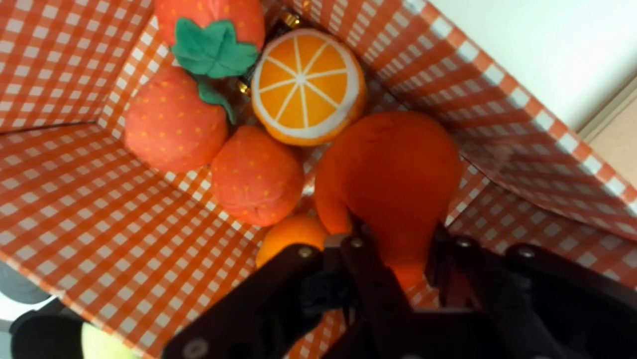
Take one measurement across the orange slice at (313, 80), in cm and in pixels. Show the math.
True size: about 5.3 cm
Opposite edges: (261, 121), (350, 53)
Apparent size = sqrt((350 - 261)^2 + (121 - 53)^2) = 112 px
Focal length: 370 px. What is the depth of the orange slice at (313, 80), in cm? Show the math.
Depth = focal length * true size / apparent size = 370 * 5.3 / 112 = 17.5 cm
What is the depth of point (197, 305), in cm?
18.6
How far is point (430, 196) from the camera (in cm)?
13.6
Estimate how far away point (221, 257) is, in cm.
21.8
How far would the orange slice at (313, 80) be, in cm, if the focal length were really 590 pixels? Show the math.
Depth = focal length * true size / apparent size = 590 * 5.3 / 112 = 27.9 cm
